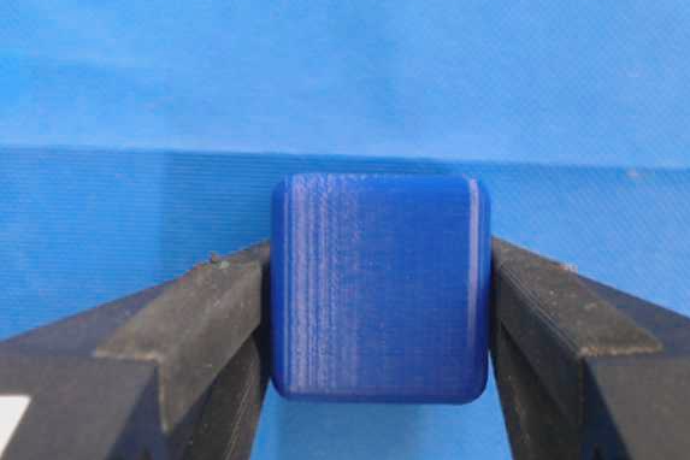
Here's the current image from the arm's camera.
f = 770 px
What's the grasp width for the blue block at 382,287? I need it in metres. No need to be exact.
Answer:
about 0.04 m
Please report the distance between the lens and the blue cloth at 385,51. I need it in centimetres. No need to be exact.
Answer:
about 17 cm
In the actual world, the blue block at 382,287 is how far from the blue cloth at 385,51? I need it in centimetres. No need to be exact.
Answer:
about 6 cm
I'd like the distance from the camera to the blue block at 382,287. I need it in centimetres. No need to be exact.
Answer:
about 13 cm
